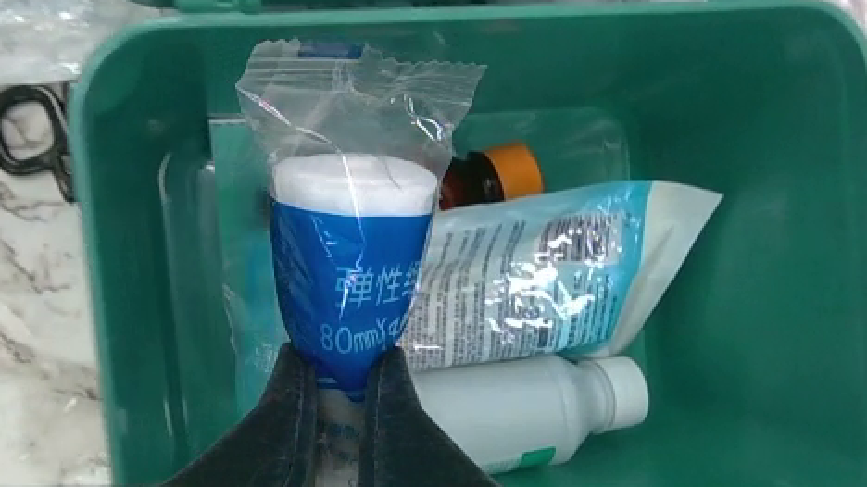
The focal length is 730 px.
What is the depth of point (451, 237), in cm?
23.9
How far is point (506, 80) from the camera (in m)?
0.254
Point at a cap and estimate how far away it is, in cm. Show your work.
Location: (623, 373)
Edge pixels: (610, 359), (633, 425)
Span in pixels = √((633 - 610)² + (425 - 359)²) = 70 px
Actual span ≈ 2.7 cm
Depth = focal length × actual span / span in pixels = 730 × 2.7 / 70 = 28.2 cm
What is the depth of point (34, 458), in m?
0.278
